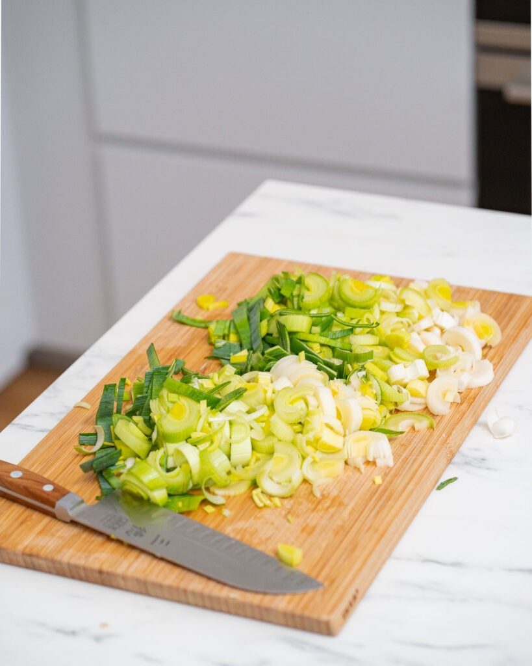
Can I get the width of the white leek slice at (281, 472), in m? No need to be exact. 0.04 m.
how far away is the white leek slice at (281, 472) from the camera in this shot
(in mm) 1086 mm.
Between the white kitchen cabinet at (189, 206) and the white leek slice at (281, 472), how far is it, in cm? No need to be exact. 116 cm.
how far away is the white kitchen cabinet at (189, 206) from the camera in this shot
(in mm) 2207 mm.
